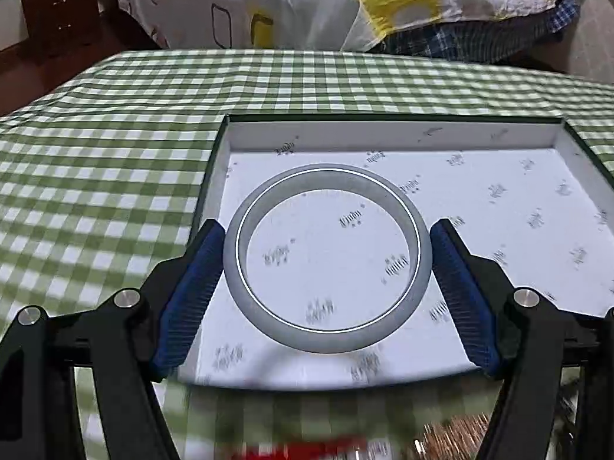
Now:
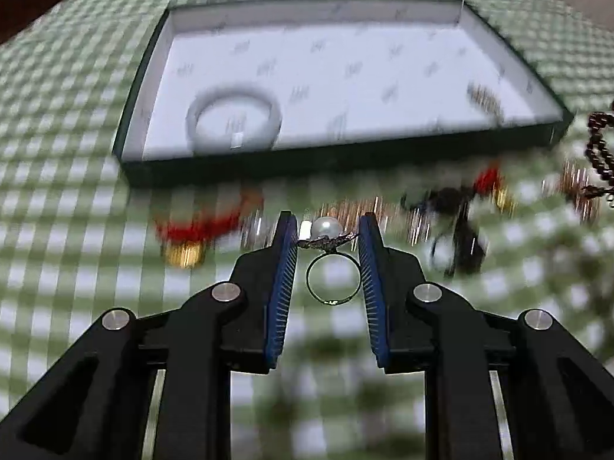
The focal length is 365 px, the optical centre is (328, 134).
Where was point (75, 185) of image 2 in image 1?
hidden
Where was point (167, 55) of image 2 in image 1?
[223, 183]
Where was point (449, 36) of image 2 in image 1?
[546, 166]
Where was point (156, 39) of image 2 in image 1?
[212, 163]
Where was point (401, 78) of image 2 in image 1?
[505, 235]
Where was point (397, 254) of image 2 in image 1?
on the gripper
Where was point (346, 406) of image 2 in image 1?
out of view
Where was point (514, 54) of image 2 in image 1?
out of view
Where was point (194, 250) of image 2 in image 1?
out of view
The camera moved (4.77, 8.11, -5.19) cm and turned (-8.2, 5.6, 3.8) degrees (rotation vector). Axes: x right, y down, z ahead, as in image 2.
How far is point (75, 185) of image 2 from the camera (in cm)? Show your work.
Same point in image 1: hidden, so can't triangulate
Depth ≈ 20.6 cm
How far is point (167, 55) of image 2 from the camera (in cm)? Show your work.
Same point in image 1: (223, 183)
Lens distortion: too large to triangulate
Depth ≈ 31.7 cm
